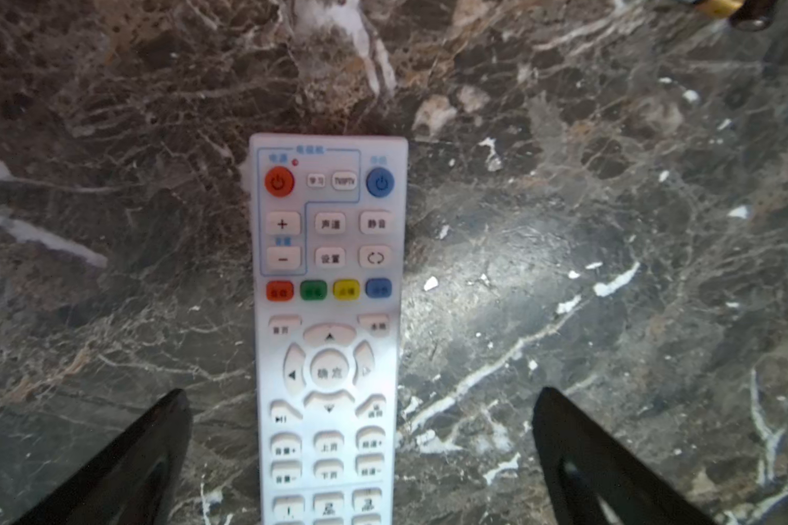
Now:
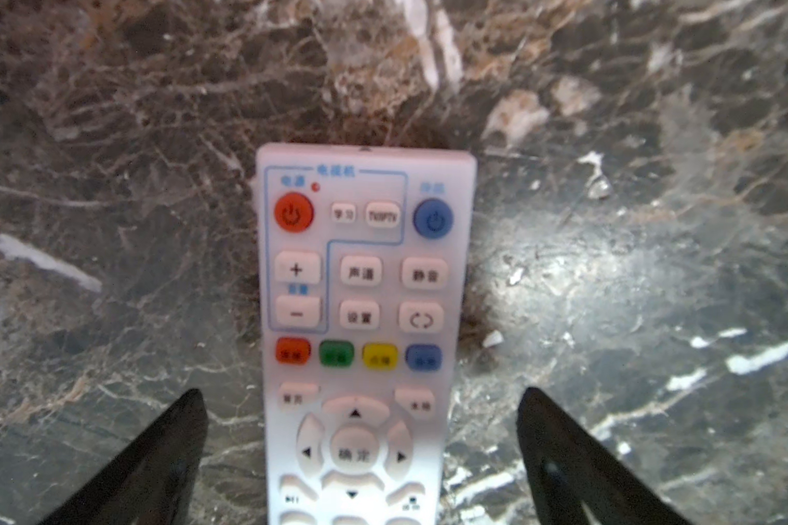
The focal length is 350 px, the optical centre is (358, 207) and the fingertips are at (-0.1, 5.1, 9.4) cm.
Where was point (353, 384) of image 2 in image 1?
[327, 313]
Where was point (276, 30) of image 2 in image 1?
[260, 51]
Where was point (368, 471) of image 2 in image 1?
[340, 387]
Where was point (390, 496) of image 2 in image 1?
[359, 407]
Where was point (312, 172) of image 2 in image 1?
[293, 151]
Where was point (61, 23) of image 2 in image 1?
[84, 43]
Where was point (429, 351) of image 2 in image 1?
[383, 282]
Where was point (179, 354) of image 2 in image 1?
[176, 318]
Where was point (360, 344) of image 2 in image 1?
[331, 281]
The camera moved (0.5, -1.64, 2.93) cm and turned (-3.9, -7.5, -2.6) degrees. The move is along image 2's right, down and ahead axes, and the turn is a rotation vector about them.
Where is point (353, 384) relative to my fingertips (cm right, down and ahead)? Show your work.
Same point in image 1: (327, 313)
Lens distortion: small
Corrected for the turn = (327, 313) rotated by (3.9, 7.5, 2.6) degrees = (369, 287)
Parallax in y = 287 − 384 = -97 px
Pixels from centre = 287 − 207 = 80 px
Depth = (focal length × move down − pixels from centre × move ahead) / parallax = (350 × (-1.64) − 80 × 2.93) / (-97) = (-574 − 234.4) / (-97) = -808.4 / (-97) = 8.3 cm
Right of the camera ≈ -0.1 cm
Down from the camera ≈ 3.9 cm
Offset = (right, down, depth) − fingertips = (-0.1, 3.9, 8.3) − (-0.1, 5.1, 9.4) = (0.0, -1.2, -1.1) cm
Between the fingers? maybe
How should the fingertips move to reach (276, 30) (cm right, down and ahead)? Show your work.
Same point in image 1: (260, 51)
Lens distortion: small
Corrected for the turn = (260, 51) rotated by (3.9, 7.5, 2.6) degrees = (313, 23)
Parallax in x = 313 − 276 = 37 px
Pixels from centre = 313 − 358 = -45 px
Depth = (focal length × move right − pixels from centre × move ahead) / parallax = (350 × 0.5 − (-45) × 2.93) / 37 = (175 − (-131.85)) / 37 = 306.85 / 37 = 8.3 cm
Right of the camera ≈ -1.9 cm
Down from the camera ≈ -3.9 cm
Offset = (right, down, depth) − fingertips = (-1.9, -3.9, 8.3) − (-0.1, 5.1, 9.4) = (-1.8, -9.0, -1.1) cm
Between the fingers? no
